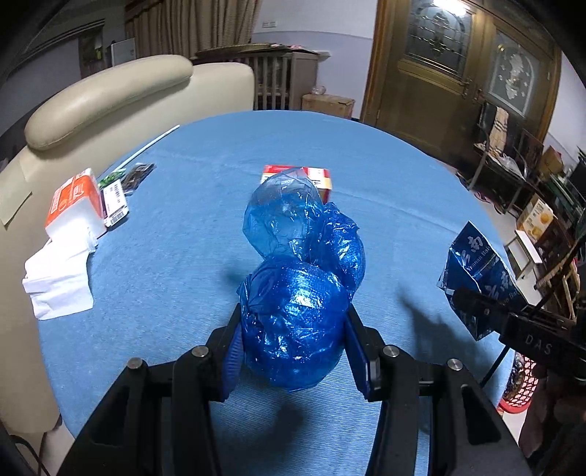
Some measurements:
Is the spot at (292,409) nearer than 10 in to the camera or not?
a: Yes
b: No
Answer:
a: Yes
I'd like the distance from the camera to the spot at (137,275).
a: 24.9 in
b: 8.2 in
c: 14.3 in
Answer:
b: 8.2 in
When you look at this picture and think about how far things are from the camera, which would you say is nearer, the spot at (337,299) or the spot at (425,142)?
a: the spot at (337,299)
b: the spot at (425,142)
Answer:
a: the spot at (337,299)
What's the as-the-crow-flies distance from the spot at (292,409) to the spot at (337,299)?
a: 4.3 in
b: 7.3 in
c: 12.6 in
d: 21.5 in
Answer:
a: 4.3 in
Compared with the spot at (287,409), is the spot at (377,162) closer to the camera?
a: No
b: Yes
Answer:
a: No
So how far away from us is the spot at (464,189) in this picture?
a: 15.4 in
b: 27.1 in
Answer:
a: 15.4 in
